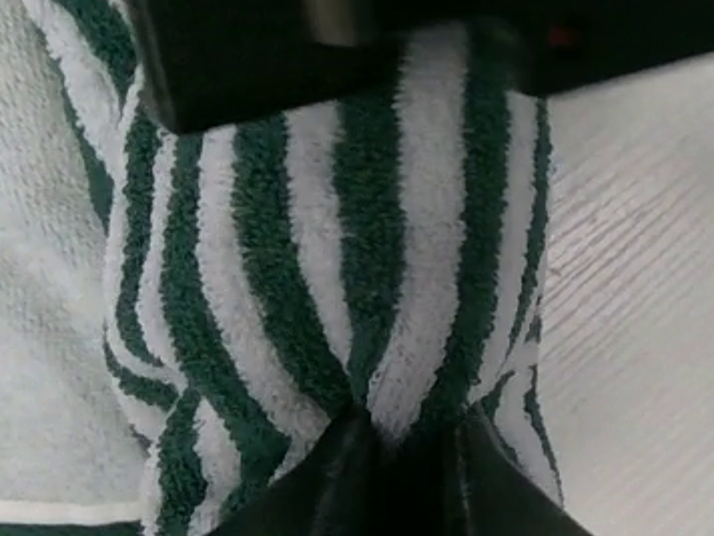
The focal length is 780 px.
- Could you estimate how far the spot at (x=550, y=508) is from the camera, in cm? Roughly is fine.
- 9 cm
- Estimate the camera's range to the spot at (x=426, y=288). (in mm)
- 121 mm
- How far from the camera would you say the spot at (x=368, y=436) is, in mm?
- 121 mm
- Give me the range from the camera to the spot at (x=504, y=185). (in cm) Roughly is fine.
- 12 cm
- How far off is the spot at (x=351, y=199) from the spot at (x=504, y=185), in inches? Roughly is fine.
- 1 in
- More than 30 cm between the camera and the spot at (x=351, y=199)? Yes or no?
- no
